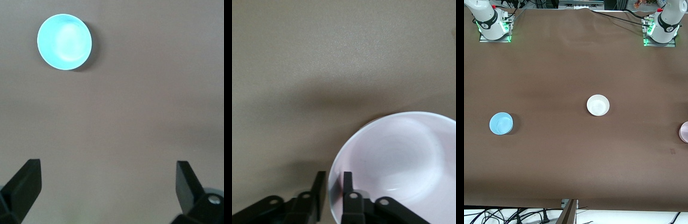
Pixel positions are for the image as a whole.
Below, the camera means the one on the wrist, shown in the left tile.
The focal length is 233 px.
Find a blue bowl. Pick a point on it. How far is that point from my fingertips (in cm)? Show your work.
Where the fingertips would meet: pixel (110, 166), depth ≈ 16.4 cm
Blue bowl: pixel (65, 40), depth ≈ 53.4 cm
Forward = object depth − fingertip depth = 53.4 − 16.4 = 37.0 cm
Right of the fingertips ≈ -12.9 cm
Down from the fingertips ≈ -15.4 cm
Total distance = √(forward² + right² + down²) = √(37.0² + (-12.9)² + (-15.4)²) = 42.1 cm
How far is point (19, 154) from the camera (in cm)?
60.0
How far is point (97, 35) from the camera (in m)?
0.533
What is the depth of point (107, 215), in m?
0.622
